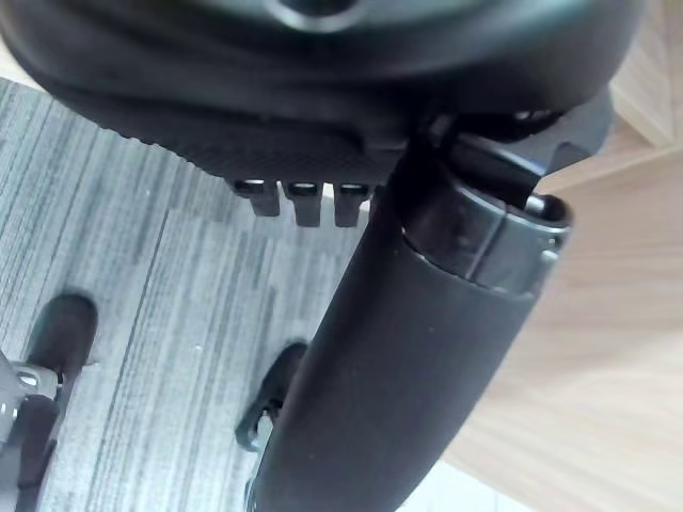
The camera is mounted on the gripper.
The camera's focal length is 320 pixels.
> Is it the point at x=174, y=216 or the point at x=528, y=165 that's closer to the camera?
The closer one is the point at x=528, y=165.
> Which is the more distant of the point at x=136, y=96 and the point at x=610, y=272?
The point at x=610, y=272, I'd say.
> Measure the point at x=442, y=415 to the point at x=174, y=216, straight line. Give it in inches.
Around 22.8 inches, point to point.
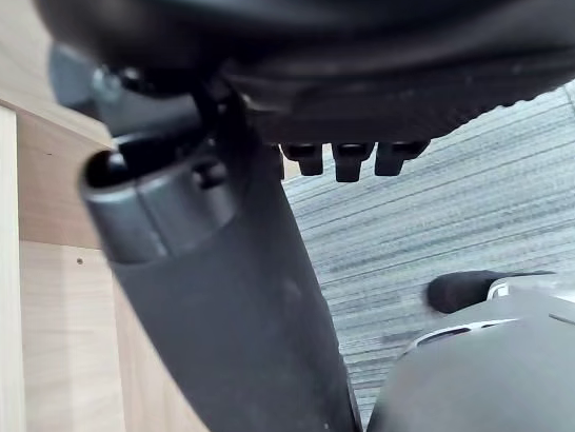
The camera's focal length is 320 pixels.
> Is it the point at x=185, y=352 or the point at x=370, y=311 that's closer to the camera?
The closer one is the point at x=185, y=352.
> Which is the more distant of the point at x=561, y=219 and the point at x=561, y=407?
The point at x=561, y=219, I'd say.
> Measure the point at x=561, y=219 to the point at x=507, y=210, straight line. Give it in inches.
Around 3.0 inches, point to point.
